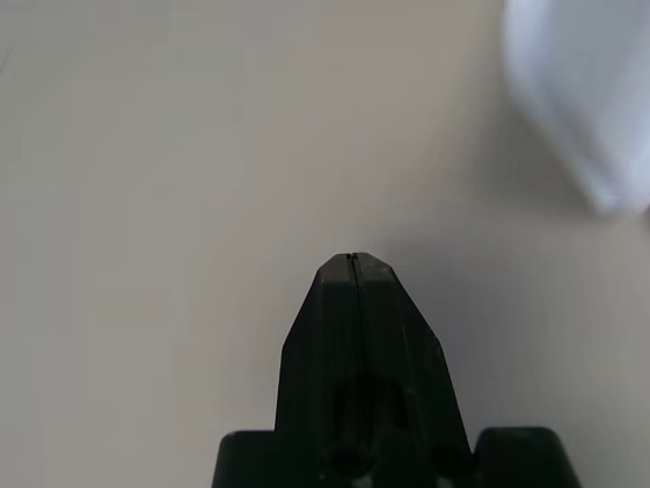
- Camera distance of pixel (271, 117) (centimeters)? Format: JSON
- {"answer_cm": 21.3}
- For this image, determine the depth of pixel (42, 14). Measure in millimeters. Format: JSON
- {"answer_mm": 324}
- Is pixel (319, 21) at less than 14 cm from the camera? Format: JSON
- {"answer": false}
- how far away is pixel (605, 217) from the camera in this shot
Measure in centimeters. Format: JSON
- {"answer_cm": 14.5}
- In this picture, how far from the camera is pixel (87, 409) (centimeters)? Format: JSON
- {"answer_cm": 22.6}
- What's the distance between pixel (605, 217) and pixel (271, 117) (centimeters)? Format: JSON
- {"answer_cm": 14.1}
